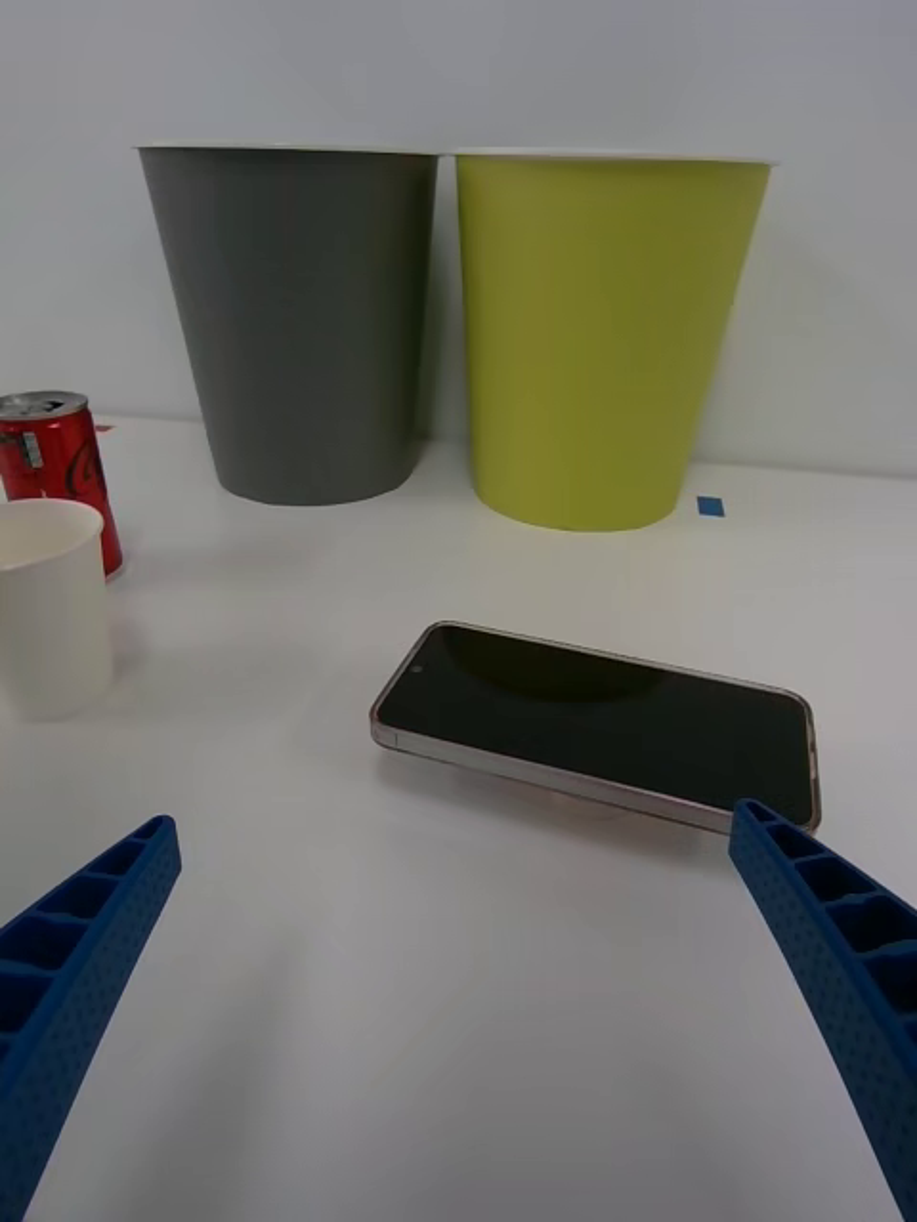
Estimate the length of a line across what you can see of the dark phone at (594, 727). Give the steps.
Actual span ≈ 16.4 cm
Edge pixels: (386, 683), (818, 776)
Span in the image = √((818 − 386)² + (776 − 683)²) = 442 px
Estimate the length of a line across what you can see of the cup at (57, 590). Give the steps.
Actual span ≈ 9.9 cm
Edge pixels: (57, 501), (57, 718)
Span in the image = 718 − 501 = 217 px
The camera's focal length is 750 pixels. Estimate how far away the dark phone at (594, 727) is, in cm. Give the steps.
Depth = focal length × actual span / span in the image = 750 × 16.4 / 442 = 27.8 cm
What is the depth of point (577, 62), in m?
0.524
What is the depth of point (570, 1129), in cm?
19.8
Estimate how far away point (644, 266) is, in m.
0.425
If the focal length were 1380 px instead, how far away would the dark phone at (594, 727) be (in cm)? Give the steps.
Depth = focal length × actual span / span in the image = 1380 × 16.4 / 442 = 51.2 cm
